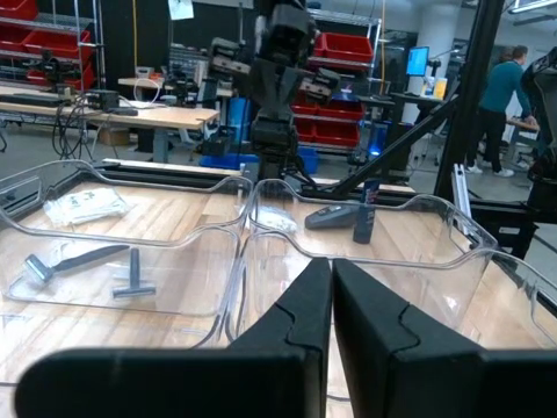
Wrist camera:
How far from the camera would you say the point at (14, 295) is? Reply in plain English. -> In this image, the depth of the point at (14, 295) is roughly 15.3 in.
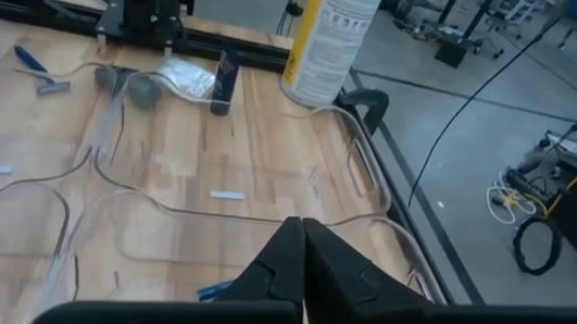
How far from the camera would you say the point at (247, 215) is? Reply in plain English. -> In this image, the depth of the point at (247, 215) is roughly 15.8 in.
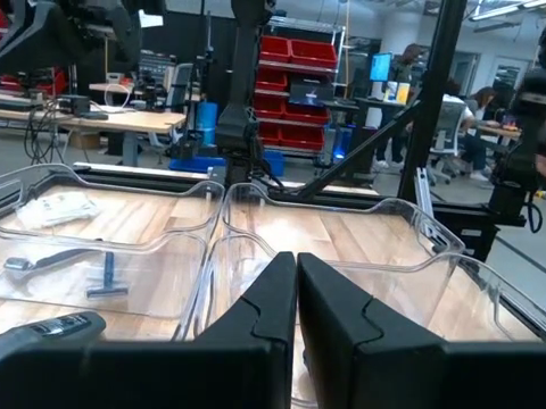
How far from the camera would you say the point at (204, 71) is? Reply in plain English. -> In this image, the depth of the point at (204, 71) is roughly 148.2 in.
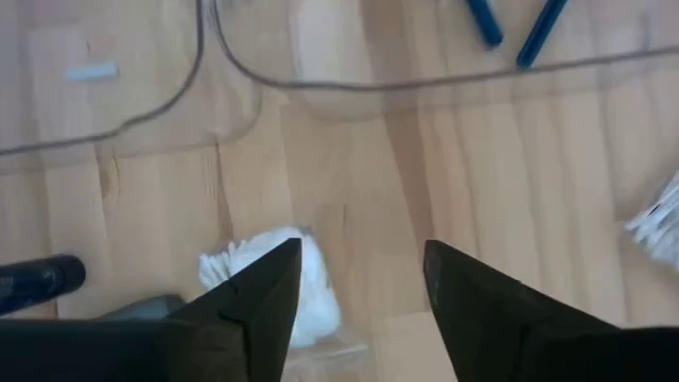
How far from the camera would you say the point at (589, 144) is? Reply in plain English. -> In this image, the depth of the point at (589, 144) is roughly 8.8 in.
